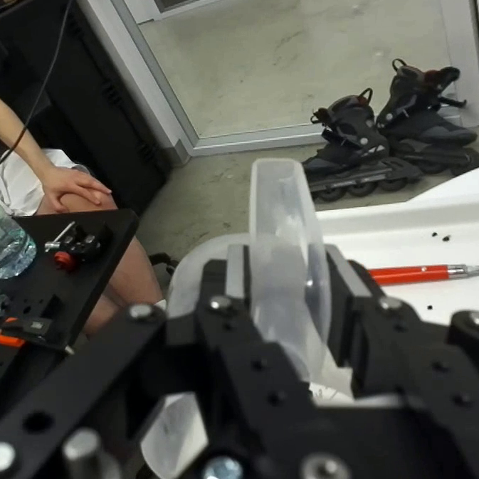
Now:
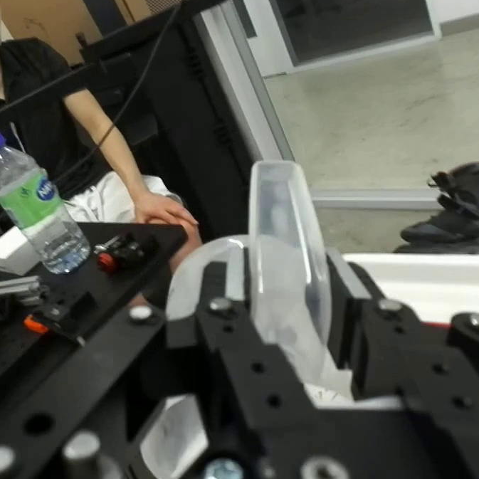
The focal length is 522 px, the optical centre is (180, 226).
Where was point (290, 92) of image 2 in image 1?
[162, 39]
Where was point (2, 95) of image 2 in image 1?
out of view
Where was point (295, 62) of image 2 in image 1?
[161, 8]
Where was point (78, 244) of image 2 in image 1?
[24, 244]
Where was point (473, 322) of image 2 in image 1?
on the gripper
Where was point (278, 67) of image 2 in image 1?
[147, 14]
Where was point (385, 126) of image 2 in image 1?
[259, 66]
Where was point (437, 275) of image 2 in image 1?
[378, 223]
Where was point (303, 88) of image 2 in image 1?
[174, 34]
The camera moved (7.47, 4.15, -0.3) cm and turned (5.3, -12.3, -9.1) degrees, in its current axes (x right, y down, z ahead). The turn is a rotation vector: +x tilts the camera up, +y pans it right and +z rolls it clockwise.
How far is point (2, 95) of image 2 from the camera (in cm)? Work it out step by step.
In image 1: out of view, so can't triangulate
Depth by eye ≈ 147.5 cm
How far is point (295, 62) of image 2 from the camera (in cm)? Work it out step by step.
In image 1: (161, 8)
Lens distortion: small
Without the rotation = (161, 8) rotated by (-5.3, 12.3, 9.1) degrees = (303, 67)
Disparity in x = 303 − 295 = 8 px, too small to triangulate
Depth by eye ≈ 446.9 cm
